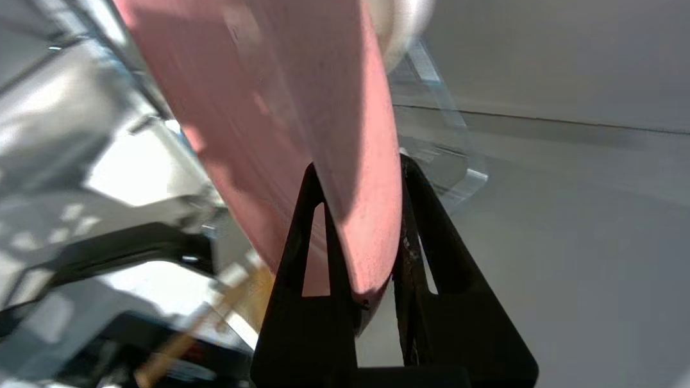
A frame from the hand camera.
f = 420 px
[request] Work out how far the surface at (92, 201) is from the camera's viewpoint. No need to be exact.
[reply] The surface at (92, 201) sits about 0.78 m away.
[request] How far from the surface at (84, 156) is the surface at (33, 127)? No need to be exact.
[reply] Around 0.10 m, point to point.
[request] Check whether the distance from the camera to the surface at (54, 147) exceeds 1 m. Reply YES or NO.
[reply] NO
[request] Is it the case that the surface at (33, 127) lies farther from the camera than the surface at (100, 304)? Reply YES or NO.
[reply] YES
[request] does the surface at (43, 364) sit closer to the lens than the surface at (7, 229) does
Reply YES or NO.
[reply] YES
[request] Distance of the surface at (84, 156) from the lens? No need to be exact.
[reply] 0.77 m from the camera.
